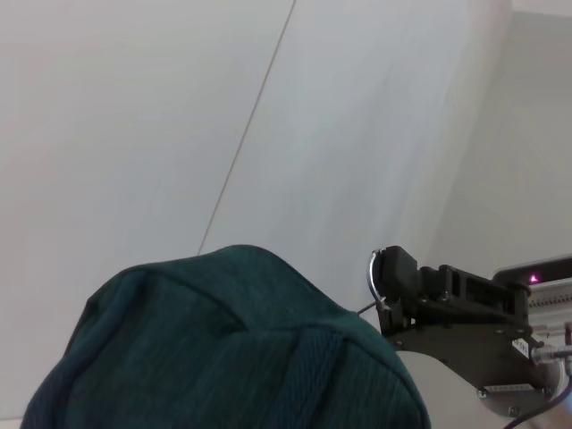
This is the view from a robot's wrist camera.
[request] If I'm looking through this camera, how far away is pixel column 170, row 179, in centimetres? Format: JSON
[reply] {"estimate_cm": 56}
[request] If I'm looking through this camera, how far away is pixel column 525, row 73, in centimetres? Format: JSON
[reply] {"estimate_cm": 149}
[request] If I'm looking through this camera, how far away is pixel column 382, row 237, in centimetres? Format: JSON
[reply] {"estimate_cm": 114}
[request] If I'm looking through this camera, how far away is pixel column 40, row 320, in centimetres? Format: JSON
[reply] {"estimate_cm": 48}
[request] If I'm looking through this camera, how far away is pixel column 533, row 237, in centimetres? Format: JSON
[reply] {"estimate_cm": 139}
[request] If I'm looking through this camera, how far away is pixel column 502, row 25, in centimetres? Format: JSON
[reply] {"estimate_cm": 142}
